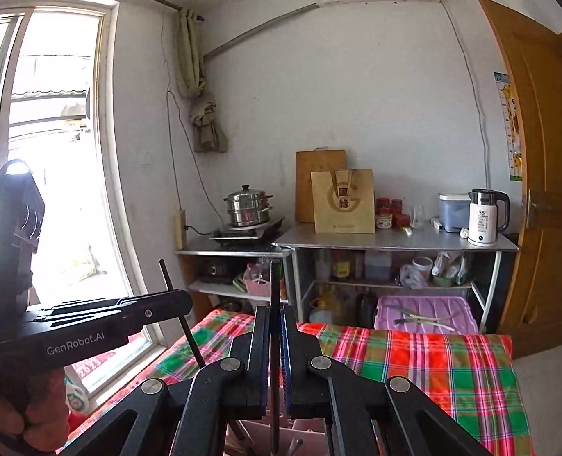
The point at 174,190 is more remote from the camera than the paper bag at 344,205 by 0.2 m.
The point at 458,398 and the paper bag at 344,205 are 1.0 m apart.
The extra depth of the point at 374,240 over the point at 458,398 is 0.9 m.
